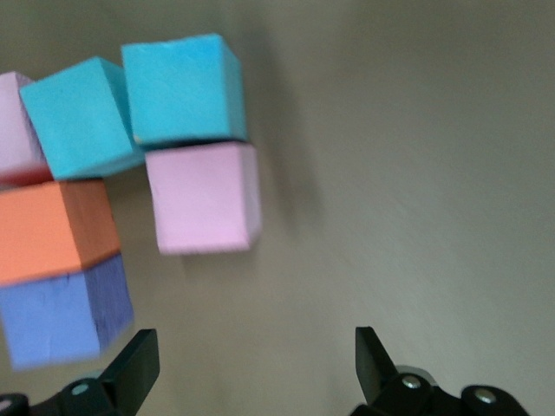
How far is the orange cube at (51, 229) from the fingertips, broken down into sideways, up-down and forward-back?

Should be 0.140 metres left, 0.040 metres up and 0.063 metres forward.

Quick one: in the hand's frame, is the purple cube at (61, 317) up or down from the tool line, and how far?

The TCP, moving up or down in the gripper's frame to center on the purple cube at (61, 317), needs to go 0.023 metres down.

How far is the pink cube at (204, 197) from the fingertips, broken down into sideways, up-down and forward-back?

Should be 0.035 metres left, 0.062 metres up and 0.053 metres forward.

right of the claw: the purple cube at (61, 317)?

No.

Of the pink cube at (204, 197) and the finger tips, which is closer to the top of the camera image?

The pink cube at (204, 197) is closer to the top edge than the finger tips.

